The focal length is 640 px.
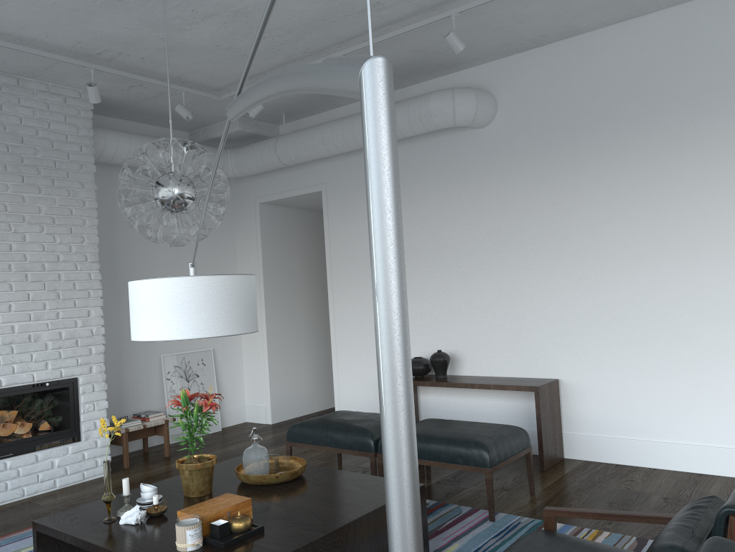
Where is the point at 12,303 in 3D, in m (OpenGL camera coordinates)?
(-2.67, -0.21, -4.79)

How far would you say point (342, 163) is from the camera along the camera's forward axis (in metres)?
6.29

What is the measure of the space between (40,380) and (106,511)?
2.25 m

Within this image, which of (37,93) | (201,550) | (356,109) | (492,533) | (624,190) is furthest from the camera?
(356,109)

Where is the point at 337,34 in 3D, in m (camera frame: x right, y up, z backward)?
(-0.21, 1.72, -4.53)

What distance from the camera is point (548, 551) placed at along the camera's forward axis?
2.50m

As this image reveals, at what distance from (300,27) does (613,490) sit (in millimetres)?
3725

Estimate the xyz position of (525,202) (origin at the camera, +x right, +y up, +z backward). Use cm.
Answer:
(127, 59, -512)

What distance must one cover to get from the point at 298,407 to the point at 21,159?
3900 mm

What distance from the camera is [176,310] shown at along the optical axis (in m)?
2.02

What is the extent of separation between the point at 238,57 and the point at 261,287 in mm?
2850

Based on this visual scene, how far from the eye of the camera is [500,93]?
523 cm

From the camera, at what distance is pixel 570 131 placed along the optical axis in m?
4.88

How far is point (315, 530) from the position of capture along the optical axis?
2.66 meters

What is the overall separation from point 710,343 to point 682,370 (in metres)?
0.26

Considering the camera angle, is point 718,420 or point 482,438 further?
point 718,420

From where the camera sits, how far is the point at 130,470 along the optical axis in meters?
5.40

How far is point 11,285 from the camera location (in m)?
4.80

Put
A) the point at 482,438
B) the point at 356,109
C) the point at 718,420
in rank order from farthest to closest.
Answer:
the point at 356,109 → the point at 718,420 → the point at 482,438

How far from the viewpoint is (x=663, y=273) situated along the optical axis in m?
4.49

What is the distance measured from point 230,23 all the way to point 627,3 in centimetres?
269

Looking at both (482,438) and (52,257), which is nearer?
(482,438)

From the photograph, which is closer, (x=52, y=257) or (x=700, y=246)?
(x=700, y=246)
